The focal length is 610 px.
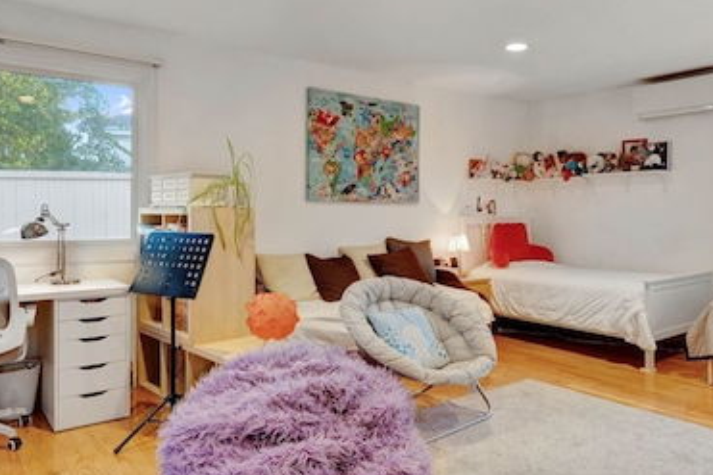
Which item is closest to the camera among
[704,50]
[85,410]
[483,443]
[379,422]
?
[379,422]

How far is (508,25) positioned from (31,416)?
11.8 ft

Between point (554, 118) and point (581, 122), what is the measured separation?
35 centimetres

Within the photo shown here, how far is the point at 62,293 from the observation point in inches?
130

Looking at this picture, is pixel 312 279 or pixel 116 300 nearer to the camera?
pixel 116 300

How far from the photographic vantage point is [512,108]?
621 cm

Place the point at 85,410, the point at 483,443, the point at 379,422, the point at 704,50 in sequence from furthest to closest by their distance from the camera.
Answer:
the point at 704,50 > the point at 85,410 > the point at 483,443 > the point at 379,422

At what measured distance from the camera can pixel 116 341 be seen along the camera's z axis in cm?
347

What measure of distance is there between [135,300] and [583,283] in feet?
10.5

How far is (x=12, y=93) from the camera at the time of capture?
3.79 meters

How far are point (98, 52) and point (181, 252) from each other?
151 cm

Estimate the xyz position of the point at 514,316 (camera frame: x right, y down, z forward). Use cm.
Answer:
(136, 68, 513)

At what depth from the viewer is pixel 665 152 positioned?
5.09m

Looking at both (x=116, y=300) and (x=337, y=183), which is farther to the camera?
(x=337, y=183)

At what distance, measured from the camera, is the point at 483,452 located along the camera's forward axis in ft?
9.00

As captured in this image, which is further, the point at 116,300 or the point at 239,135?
the point at 239,135

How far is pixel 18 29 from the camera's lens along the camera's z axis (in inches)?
145

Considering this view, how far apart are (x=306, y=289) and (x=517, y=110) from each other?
10.7 ft

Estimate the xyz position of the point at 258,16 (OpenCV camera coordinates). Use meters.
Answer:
(-0.56, -1.30, 3.76)

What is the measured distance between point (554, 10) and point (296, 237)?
241cm

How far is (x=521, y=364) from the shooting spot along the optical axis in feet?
14.6

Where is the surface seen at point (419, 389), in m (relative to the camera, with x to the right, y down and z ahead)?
(0.41, 0.97, 3.85)

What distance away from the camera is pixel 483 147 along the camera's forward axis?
5.98 metres
